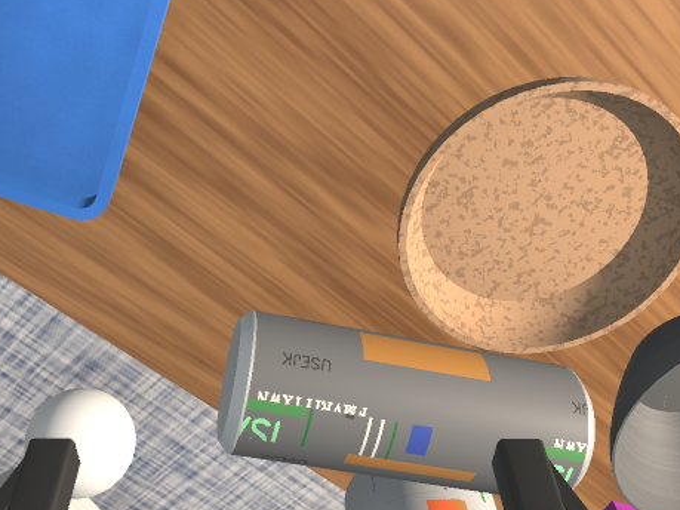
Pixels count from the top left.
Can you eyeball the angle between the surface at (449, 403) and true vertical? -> roughly 42°
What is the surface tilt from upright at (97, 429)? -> roughly 27°
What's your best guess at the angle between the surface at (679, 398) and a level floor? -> roughly 0°
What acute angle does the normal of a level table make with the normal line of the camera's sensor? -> roughly 31°
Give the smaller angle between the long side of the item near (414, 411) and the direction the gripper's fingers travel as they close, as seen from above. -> roughly 13°
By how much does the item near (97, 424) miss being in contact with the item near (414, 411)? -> roughly 3.6 centimeters
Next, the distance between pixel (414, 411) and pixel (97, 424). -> roughly 11.8 centimeters
